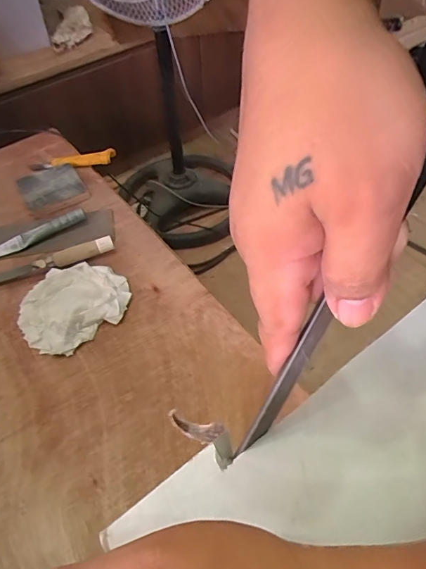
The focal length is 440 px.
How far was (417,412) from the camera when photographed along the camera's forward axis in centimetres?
25.0

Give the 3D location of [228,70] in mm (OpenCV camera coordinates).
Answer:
(51, -685, 1419)

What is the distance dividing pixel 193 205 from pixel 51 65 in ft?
1.666

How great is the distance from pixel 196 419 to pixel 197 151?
1.065 m

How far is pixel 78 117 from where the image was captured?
4.220ft

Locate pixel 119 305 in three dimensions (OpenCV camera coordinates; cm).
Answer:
(-15.1, 3.5, 71.0)

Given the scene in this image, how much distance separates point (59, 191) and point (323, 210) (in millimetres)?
828

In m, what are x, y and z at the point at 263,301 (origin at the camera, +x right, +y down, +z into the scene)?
(0.021, 0.007, 0.179)

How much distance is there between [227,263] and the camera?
1.215 metres

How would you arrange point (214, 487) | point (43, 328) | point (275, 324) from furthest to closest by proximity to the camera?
point (43, 328) → point (214, 487) → point (275, 324)

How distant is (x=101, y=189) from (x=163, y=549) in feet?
2.758

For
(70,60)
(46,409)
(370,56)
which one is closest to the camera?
(370,56)

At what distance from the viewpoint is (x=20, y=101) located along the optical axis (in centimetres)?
114.5

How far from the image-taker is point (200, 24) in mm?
1161

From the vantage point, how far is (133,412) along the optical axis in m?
0.613

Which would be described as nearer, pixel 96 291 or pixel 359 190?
pixel 359 190

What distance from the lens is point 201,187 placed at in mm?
1318

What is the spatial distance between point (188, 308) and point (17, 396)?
287mm

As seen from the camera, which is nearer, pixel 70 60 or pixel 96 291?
pixel 96 291

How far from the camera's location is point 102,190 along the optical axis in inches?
35.76

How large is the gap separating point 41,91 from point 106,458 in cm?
98.5

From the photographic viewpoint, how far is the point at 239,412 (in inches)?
23.88

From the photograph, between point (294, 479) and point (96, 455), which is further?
point (96, 455)
